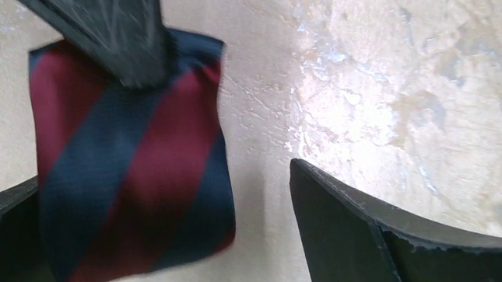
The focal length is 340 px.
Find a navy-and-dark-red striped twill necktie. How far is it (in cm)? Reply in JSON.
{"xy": [137, 203], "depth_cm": 8.8}
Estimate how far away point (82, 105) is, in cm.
9.2
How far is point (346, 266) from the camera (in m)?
0.089
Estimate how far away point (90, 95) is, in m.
0.094
